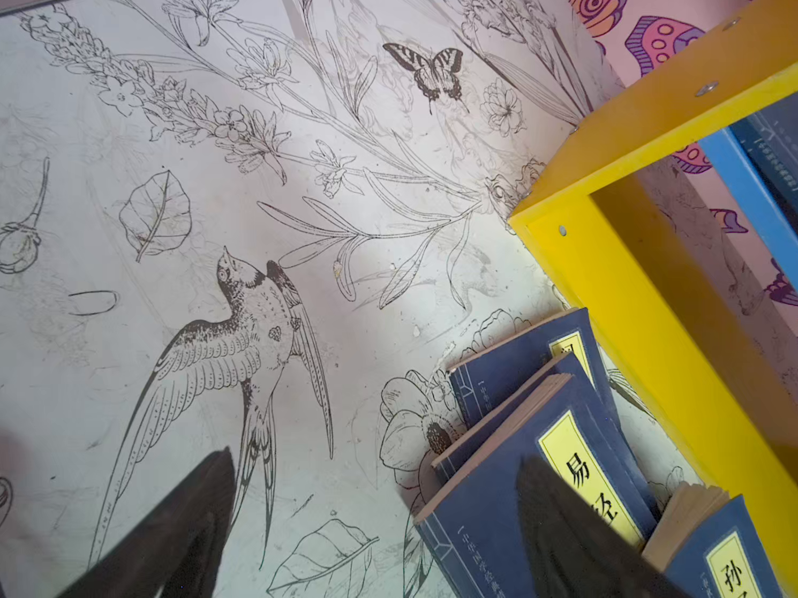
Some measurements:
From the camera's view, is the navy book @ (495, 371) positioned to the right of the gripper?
Yes

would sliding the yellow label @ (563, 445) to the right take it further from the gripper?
Yes

